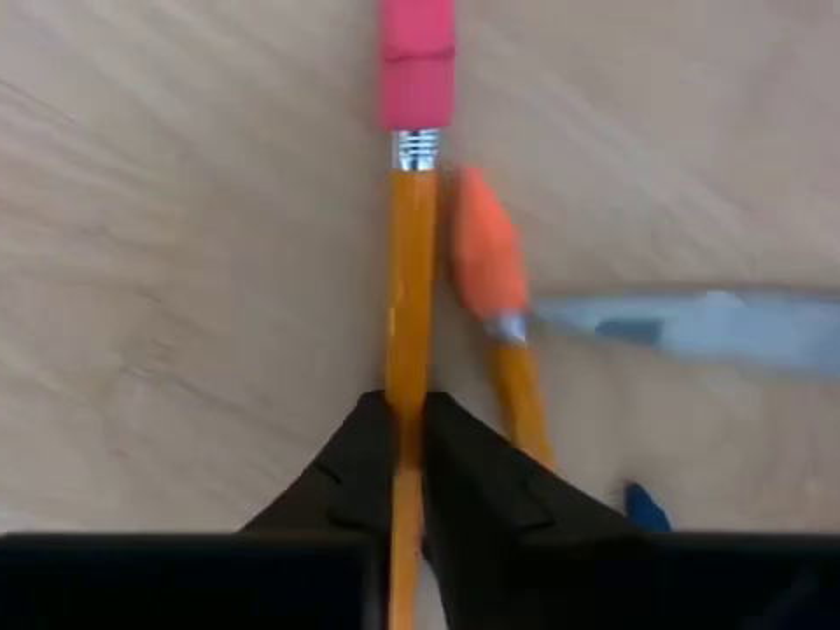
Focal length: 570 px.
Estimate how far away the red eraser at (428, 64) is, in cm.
8.7
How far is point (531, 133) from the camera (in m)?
0.093
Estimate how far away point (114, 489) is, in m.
0.115
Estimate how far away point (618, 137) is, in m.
0.093
